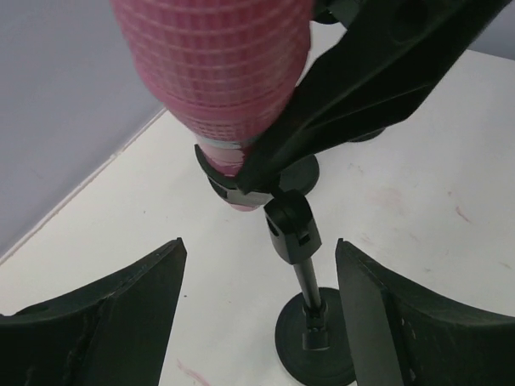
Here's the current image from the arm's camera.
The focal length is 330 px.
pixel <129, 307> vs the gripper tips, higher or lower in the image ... Lower.
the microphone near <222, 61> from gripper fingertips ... 89 millimeters.
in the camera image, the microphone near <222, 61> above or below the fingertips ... Above.
